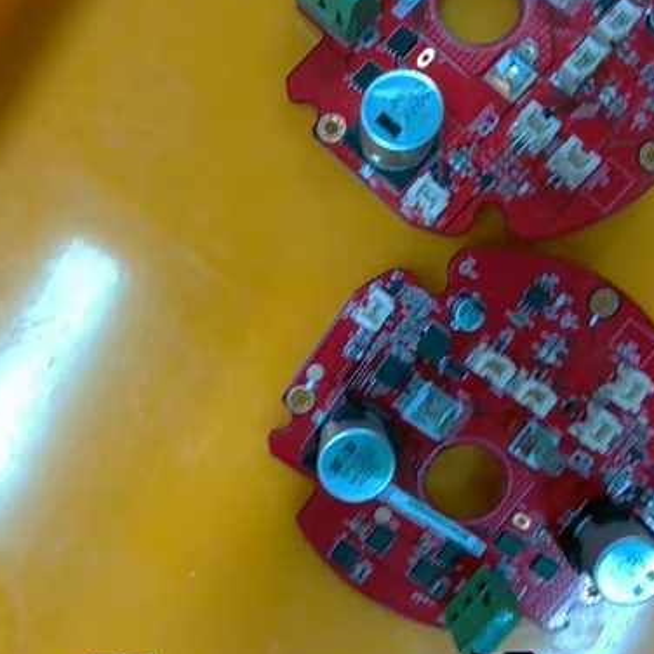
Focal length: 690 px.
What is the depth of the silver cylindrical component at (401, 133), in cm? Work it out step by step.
Real size ≈ 1.9 cm
Edges: (401, 70), (401, 169)
Size in pixels = 169 - 70 = 99 px
Depth = focal length * real size / size in pixels = 690 * 1.9 / 99 = 13.2 cm
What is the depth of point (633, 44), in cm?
14.5
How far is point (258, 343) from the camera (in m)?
0.16
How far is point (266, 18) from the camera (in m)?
0.15
